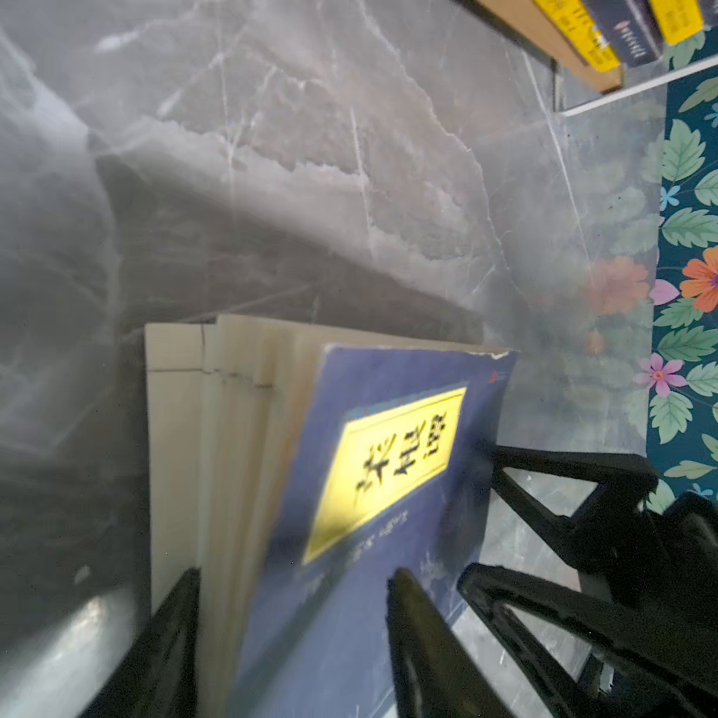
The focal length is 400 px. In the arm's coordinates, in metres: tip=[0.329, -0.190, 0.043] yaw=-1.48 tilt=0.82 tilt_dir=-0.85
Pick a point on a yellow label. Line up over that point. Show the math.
Yellow label: at (394, 450)
Going straight down, the gripper lands at: (297, 596)
Offset right in the picture ≈ 0.028 m
Offset up in the picture ≈ 0.030 m
Picture right, in the arm's axes = (cos(yaw), sin(yaw)) = (cos(-1.48), sin(-1.48)) = (0.091, -0.996)
Picture up, in the arm's axes = (-sin(yaw), cos(yaw)) = (0.996, 0.091)
Move = offset right * picture right + offset up * picture up = 0.028 * (0.091, -0.996) + 0.030 * (0.996, 0.091) = (0.032, -0.025) m
Target = tip + move = (0.329, -0.190) + (0.032, -0.025) = (0.361, -0.215) m
Distance to move = sqrt(0.032^2 + (-0.025)^2) = 0.041 m
Lined up before moving (within 0.02 m)? 0.041 >= 0.02, so no
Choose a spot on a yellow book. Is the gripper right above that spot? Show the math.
Yellow book: at (585, 40)
Going straight down, the gripper lands at: (297, 596)
Offset right in the picture ≈ 0.155 m
Offset up in the picture ≈ 0.185 m
Picture right, in the arm's axes = (cos(yaw), sin(yaw)) = (cos(-1.48), sin(-1.48)) = (0.091, -0.996)
Picture up, in the arm's axes = (-sin(yaw), cos(yaw)) = (0.996, 0.091)
Move = offset right * picture right + offset up * picture up = 0.155 * (0.091, -0.996) + 0.185 * (0.996, 0.091) = (0.198, -0.138) m
Target = tip + move = (0.329, -0.190) + (0.198, -0.138) = (0.527, -0.328) m
Distance to move = sqrt(0.198^2 + (-0.138)^2) = 0.241 m
Lined up (within 0.02 m)? 0.241 >= 0.02, so no
